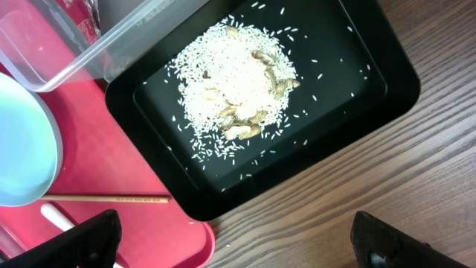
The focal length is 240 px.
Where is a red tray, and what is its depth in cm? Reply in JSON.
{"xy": [167, 241], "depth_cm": 33.5}
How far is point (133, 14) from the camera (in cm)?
16.9
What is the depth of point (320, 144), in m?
0.271
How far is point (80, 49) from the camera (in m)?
0.273
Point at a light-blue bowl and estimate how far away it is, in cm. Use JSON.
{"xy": [30, 136], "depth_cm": 31.6}
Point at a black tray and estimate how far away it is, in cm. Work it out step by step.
Pixel: (359, 103)
Endpoints: (139, 150), (383, 14)
Span in the image = √((383 - 139)² + (150 - 14)²) = 279 px
Real span ≈ 27.3 cm
Depth = focal length · real span / span in the image = 240 · 27.3 / 279 = 23.5 cm
